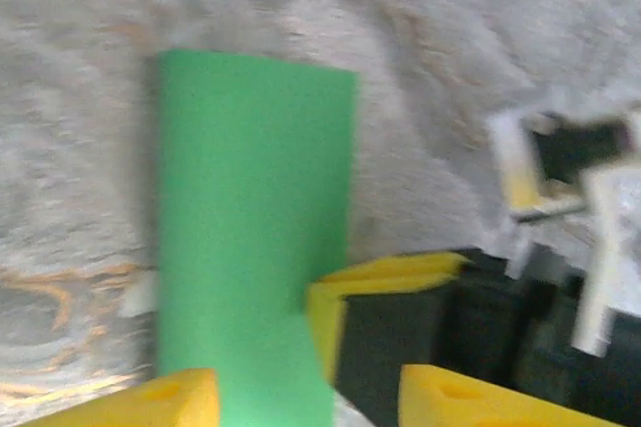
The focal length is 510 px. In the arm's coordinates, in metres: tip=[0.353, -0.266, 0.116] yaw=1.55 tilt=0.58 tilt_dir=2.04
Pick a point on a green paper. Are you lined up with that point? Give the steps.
Green paper: at (257, 130)
Where the gripper would land: (160, 253)
Offset right in the image ≈ 0.036 m
Offset up in the image ≈ 0.043 m
Image right, in the arm's axes = (cos(yaw), sin(yaw)) = (cos(1.55), sin(1.55)) = (0.021, 1.000)
Image up, in the arm's axes = (-sin(yaw), cos(yaw)) = (-1.000, 0.021)
Move = offset right × image right + offset up × image up = 0.036 × (0.021, 1.000) + 0.043 × (-1.000, 0.021) = (-0.042, 0.037) m
Target = tip + move = (0.353, -0.266) + (-0.042, 0.037) = (0.311, -0.229) m
Length of the move = √((-0.042)² + 0.037²) = 0.056 m
Lined up (within 0.02 m)? 0.056 ≥ 0.02, so no
